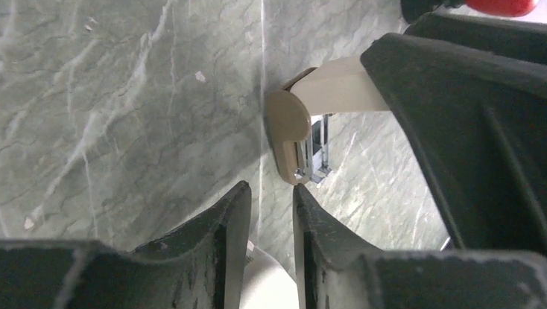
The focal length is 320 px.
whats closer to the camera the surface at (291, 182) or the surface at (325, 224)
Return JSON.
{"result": "surface at (325, 224)"}
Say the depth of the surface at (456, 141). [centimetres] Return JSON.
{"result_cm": 8.8}
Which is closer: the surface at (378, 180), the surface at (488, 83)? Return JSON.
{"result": "surface at (488, 83)"}
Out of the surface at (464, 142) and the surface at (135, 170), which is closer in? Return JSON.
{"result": "surface at (464, 142)"}
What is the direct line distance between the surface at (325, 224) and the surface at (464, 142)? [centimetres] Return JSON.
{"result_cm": 4.5}
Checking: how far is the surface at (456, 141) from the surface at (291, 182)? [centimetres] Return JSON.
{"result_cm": 9.8}
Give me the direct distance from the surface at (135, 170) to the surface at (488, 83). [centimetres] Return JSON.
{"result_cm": 12.0}
